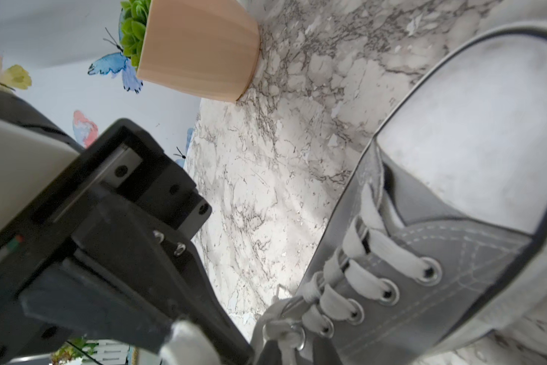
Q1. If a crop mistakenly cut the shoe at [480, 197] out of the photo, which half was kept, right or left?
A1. left

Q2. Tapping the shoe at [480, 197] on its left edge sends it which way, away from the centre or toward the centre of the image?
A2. away from the centre

